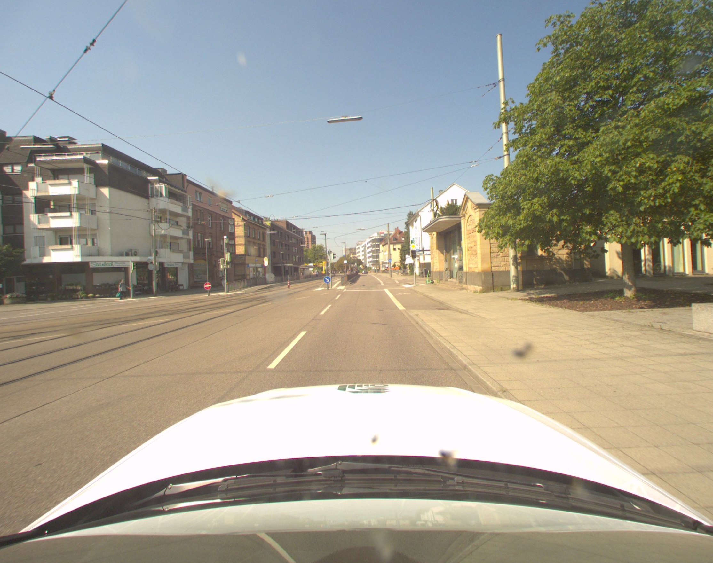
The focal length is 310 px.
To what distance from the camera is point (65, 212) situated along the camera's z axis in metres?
28.4

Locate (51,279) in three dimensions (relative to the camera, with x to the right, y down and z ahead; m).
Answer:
(-27.77, -0.23, 28.48)

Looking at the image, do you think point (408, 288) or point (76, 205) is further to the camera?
point (76, 205)

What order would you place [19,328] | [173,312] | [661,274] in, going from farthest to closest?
[661,274] → [173,312] → [19,328]

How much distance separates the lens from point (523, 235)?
979cm

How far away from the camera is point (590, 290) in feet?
42.8

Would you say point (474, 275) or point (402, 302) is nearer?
point (402, 302)

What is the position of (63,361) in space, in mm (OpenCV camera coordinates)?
(-5773, 1545, 6246)

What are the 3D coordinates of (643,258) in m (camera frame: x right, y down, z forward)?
(15.46, -1.26, 16.52)

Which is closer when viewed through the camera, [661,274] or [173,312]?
[173,312]

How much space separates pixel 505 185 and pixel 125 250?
33.9 m

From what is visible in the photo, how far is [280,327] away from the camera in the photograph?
8887 mm

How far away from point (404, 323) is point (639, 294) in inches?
372

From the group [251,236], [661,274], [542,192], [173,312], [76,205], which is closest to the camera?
[542,192]

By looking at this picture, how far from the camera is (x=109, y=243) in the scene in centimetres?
2820

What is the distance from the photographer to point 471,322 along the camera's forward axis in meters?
8.44

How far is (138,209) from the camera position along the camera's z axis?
104ft

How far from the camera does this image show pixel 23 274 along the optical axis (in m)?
28.5

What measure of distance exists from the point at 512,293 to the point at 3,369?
16.6 meters

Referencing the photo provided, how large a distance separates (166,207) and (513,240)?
35474 mm

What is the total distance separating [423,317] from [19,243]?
38175mm

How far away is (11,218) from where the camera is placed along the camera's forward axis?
28.4 metres

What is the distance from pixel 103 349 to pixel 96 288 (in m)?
27.8
